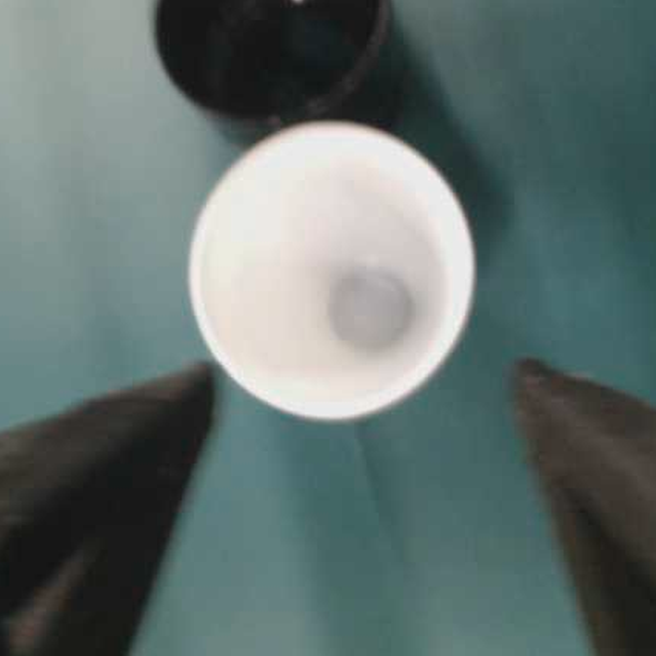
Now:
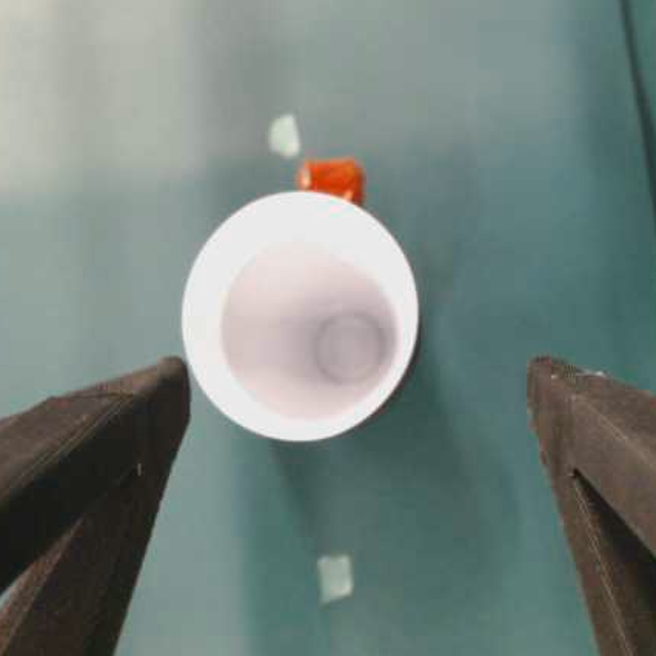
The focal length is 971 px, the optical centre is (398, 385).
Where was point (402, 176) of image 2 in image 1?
out of view
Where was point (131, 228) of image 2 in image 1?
[85, 5]
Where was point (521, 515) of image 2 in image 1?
[568, 226]
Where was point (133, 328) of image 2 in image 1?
[102, 109]
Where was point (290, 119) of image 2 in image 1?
out of view
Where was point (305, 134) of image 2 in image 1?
out of view
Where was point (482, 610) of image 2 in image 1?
[541, 343]
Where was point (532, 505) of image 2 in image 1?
[579, 213]
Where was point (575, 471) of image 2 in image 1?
on the gripper
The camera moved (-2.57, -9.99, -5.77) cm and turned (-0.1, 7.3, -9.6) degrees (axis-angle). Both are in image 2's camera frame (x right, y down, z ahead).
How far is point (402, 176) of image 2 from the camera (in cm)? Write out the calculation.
Same point in image 1: out of view, so can't triangulate
Estimated depth ≈ 40.4 cm
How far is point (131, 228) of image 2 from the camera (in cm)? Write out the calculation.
Same point in image 1: (85, 5)
Lens distortion: too large to triangulate
Estimated depth ≈ 40.0 cm
